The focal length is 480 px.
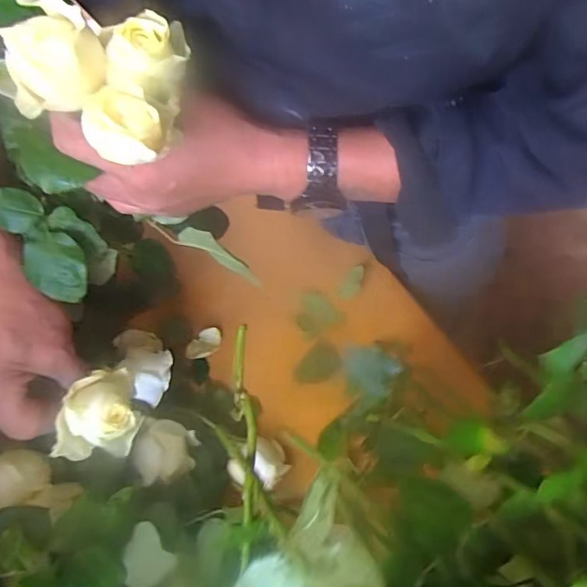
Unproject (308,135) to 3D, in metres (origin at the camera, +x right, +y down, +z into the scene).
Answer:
(0.012, -0.105, 0.317)

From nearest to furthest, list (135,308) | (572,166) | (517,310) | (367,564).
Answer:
(367,564), (572,166), (135,308), (517,310)

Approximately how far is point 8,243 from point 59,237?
0.053m

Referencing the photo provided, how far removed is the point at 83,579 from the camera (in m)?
0.374

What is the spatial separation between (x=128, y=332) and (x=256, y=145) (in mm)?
298

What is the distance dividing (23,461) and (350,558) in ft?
1.003

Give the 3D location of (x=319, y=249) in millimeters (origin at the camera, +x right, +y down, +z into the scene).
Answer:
(35, -53, 566)

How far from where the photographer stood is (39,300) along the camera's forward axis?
39.9cm

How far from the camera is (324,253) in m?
0.565

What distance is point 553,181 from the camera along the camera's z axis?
10.68 inches

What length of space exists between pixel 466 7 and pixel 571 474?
21.6cm

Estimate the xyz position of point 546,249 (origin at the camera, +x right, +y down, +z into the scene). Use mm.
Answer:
(727, -127, 1265)

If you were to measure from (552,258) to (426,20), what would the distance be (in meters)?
1.268

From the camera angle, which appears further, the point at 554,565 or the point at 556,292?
the point at 556,292

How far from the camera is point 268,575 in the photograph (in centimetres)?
25.6

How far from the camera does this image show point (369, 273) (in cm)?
54.8

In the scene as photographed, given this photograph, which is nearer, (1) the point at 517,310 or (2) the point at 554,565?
(2) the point at 554,565

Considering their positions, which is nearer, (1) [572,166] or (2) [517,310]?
(1) [572,166]

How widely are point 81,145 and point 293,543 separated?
0.248 metres

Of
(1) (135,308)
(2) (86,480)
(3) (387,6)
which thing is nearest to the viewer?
(3) (387,6)

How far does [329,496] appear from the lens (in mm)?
243

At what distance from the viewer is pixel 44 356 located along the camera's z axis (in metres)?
0.397

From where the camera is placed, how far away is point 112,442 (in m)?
0.378
